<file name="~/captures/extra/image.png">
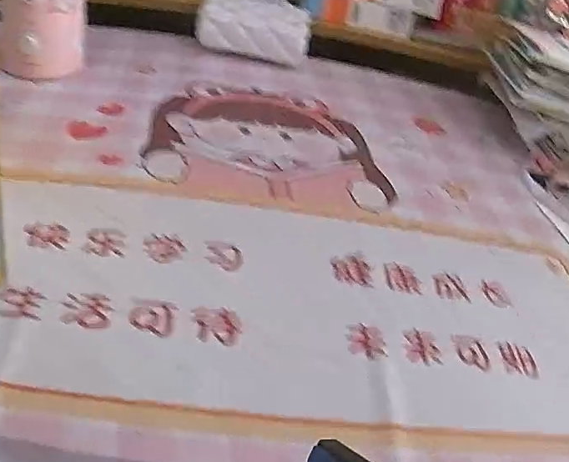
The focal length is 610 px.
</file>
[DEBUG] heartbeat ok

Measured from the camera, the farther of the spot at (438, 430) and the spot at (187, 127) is the spot at (187, 127).
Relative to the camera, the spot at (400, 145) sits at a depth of 0.60 metres.
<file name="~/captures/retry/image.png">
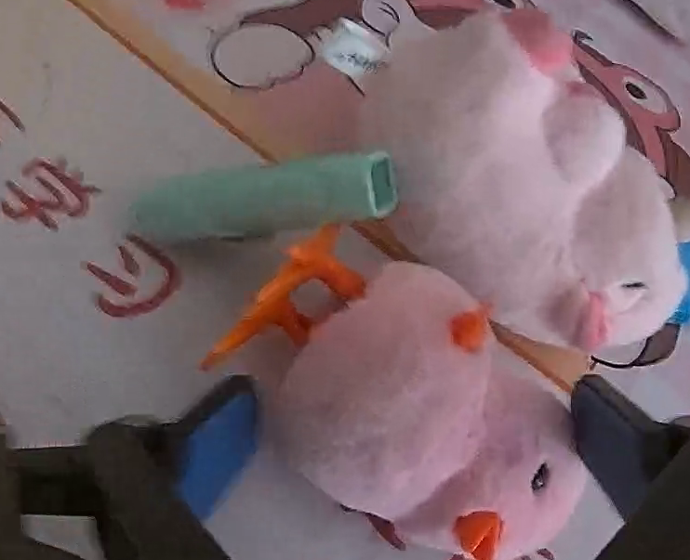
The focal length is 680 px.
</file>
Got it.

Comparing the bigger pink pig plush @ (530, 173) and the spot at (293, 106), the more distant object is the spot at (293, 106).
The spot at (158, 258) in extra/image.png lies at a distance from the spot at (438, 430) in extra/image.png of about 0.19 metres.
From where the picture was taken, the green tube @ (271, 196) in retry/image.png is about 0.16 metres away.
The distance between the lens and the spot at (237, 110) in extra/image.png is 0.58 metres.
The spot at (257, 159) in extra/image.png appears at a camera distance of 0.51 metres.
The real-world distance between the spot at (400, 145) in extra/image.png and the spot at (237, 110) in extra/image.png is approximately 0.16 metres.
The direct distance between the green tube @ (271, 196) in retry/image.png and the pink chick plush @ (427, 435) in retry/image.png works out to 0.07 metres.
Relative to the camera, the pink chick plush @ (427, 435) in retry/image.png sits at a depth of 0.13 metres.
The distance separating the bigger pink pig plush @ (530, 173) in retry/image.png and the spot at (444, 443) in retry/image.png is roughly 0.07 metres.
